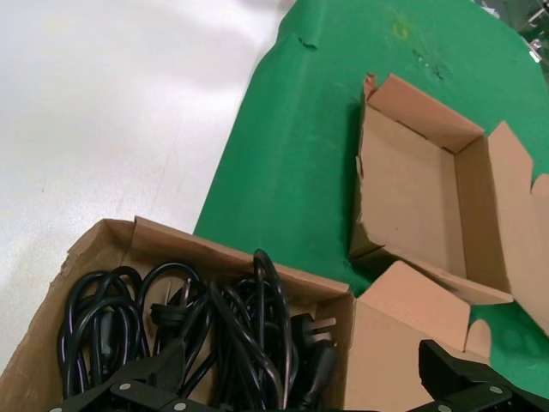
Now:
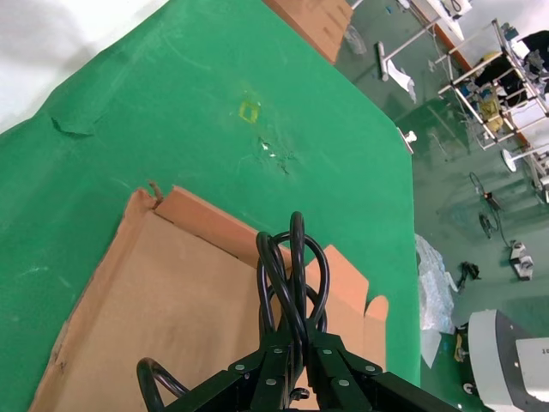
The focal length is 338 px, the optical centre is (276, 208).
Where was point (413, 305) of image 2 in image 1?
out of view
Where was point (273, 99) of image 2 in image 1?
[414, 20]
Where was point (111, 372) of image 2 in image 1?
[375, 206]
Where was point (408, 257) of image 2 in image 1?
out of view
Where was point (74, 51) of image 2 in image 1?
out of view
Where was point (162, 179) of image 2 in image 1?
[361, 82]
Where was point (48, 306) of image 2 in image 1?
[328, 160]
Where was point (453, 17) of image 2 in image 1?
out of view
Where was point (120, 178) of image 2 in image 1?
[337, 81]
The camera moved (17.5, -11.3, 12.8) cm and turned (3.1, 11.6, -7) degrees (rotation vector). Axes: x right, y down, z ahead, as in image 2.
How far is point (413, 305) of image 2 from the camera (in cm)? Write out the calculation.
Match in image 1: out of view, so can't triangulate
Depth by eye ~ 60.0 cm
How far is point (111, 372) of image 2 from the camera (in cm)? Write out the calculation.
Match in image 1: (375, 206)
Lens distortion: small
Without the rotation = (375, 206) rotated by (-3.1, -11.6, 7) degrees = (303, 232)
Shift in x = 303 - 111 = 192 px
Pixels from centre = 303 - 276 = 27 px
Depth = (focal length * move right - pixels from centre * move ahead) / shift = (338 * 17.5 - 27 * 12.8) / 192 = (5915 - 345.6) / 192 = 5569.4 / 192 = 29.0 cm
